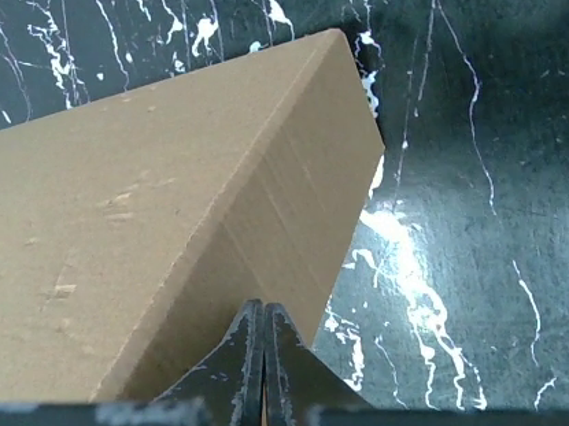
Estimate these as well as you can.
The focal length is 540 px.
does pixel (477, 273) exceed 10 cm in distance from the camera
Yep

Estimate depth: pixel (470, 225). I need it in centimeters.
24.2 cm

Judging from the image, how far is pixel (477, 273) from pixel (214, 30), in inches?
6.8 in

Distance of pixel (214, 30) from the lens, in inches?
10.7 in

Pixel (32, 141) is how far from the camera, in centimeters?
28.5 cm

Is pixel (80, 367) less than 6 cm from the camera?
Nope

